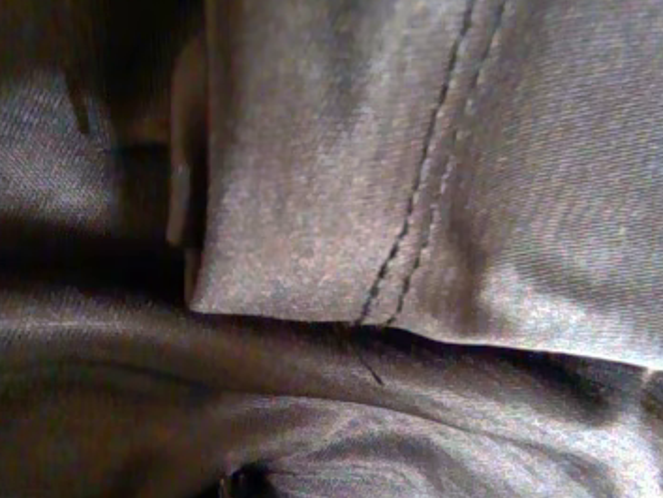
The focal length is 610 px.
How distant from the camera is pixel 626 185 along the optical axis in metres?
0.08

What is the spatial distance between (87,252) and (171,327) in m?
0.01

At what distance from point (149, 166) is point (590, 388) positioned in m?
0.08

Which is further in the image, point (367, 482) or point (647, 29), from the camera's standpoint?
point (367, 482)

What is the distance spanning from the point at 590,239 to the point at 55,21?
71mm

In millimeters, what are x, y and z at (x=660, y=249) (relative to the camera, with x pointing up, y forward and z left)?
(0, 90, -44)

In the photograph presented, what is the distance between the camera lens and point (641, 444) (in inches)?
4.35

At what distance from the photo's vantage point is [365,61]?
0.07 m

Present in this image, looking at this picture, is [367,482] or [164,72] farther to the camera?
[367,482]

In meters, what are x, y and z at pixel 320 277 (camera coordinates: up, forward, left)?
(-0.004, 0.082, 0.002)

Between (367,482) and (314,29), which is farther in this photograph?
(367,482)

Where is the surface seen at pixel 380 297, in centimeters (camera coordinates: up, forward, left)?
(-0.7, 8.6, -0.6)

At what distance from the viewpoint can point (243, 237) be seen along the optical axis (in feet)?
0.25

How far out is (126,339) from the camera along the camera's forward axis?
0.252 ft

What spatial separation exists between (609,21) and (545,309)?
0.120 ft

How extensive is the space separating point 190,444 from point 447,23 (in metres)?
0.07

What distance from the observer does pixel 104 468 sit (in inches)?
3.29

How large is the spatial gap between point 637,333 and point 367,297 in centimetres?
4.0

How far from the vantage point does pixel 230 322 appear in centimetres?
8.3

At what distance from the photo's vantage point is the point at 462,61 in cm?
7.4

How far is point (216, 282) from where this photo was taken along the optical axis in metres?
0.08
